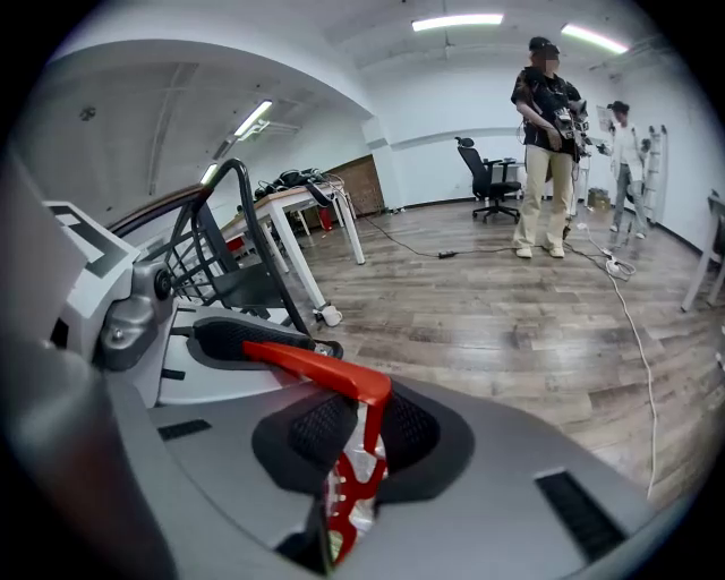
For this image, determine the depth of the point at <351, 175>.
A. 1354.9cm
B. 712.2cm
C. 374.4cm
C.
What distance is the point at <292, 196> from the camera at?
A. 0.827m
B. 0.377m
A.
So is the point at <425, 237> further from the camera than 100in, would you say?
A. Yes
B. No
B.
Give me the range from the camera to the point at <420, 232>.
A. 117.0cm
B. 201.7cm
B.
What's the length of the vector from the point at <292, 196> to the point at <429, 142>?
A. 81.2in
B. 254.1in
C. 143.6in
C.
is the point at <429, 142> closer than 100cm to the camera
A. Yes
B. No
B.
